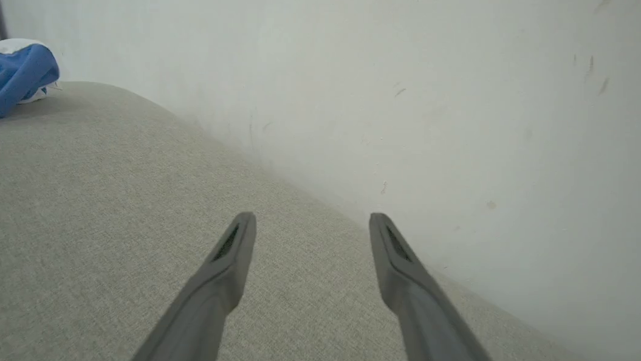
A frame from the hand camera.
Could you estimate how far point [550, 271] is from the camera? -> Looks like 32.8 centimetres.
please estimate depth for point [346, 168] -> Looks like 44.5 centimetres.
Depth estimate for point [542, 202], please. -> Maybe 31.4 centimetres.
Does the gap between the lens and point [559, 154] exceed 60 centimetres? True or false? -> False
